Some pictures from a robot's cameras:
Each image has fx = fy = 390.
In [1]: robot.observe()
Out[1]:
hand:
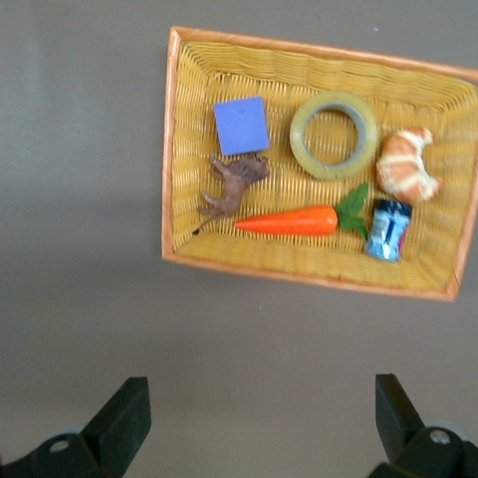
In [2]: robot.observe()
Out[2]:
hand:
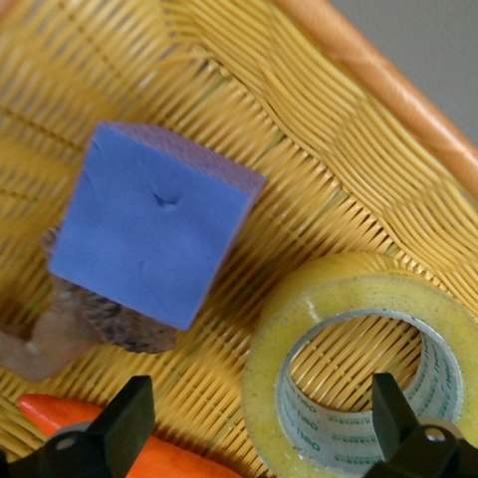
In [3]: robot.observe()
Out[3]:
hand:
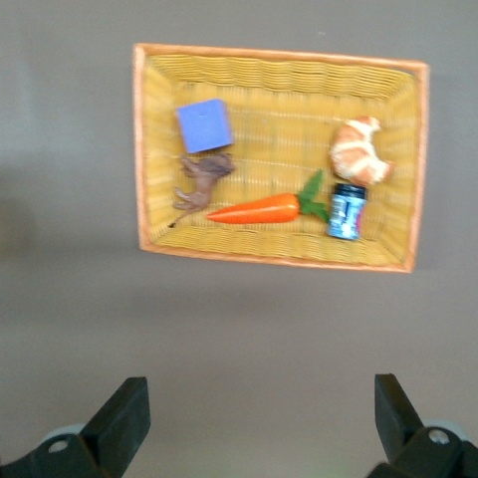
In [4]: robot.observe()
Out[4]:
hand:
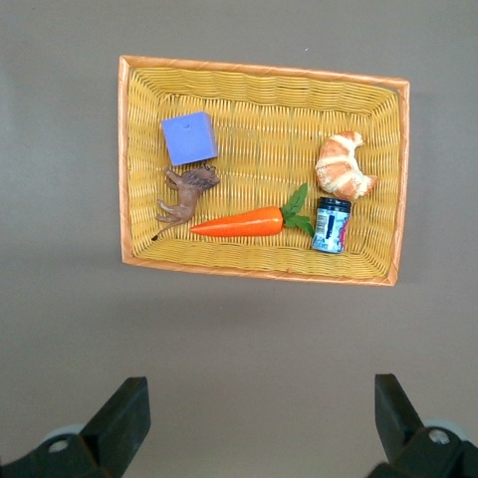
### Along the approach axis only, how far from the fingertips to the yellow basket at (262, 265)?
approximately 39.6 centimeters

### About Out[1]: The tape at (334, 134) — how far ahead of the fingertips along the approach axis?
approximately 38.9 centimeters

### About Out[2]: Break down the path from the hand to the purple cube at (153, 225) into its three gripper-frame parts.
left by 3.9 centimeters, up by 6.7 centimeters, back by 1.4 centimeters

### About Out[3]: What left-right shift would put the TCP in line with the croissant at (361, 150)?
right by 11.7 centimeters

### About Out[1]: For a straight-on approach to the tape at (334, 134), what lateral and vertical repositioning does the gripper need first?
right by 7.7 centimeters, up by 16.2 centimeters

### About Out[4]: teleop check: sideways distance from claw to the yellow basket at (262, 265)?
left by 2.4 centimeters

